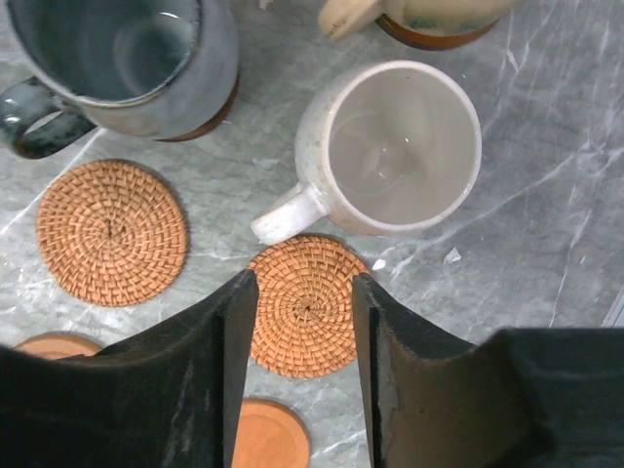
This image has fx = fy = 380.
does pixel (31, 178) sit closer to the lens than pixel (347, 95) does No
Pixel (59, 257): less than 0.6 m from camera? Yes
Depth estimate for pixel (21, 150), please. 0.181 m.
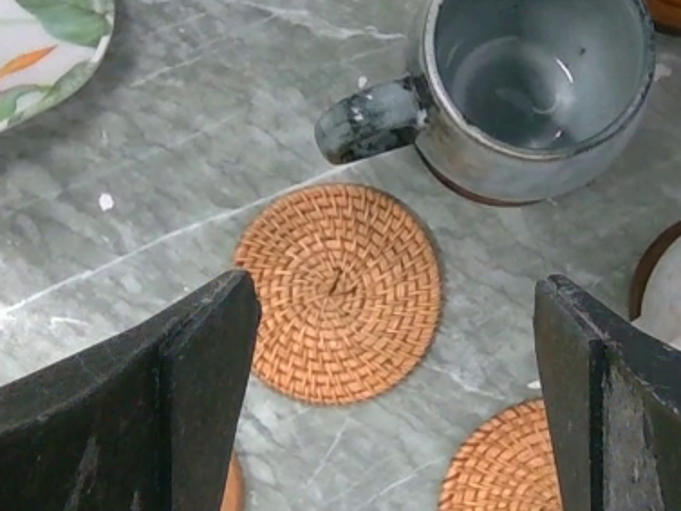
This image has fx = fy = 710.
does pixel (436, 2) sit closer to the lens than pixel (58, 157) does Yes
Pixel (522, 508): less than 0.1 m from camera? No
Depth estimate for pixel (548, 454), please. 0.315 m.
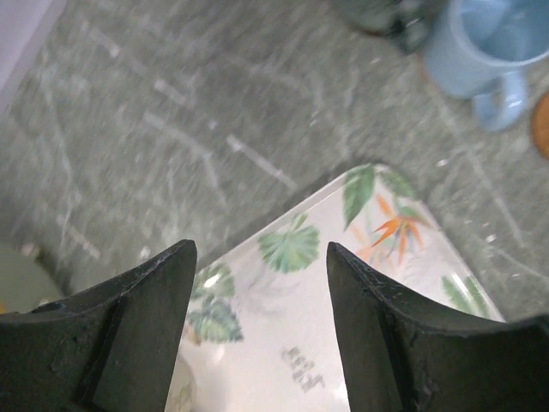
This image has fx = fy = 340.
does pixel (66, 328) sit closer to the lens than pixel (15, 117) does Yes
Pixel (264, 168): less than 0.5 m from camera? Yes
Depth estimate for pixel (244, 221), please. 0.397 m.
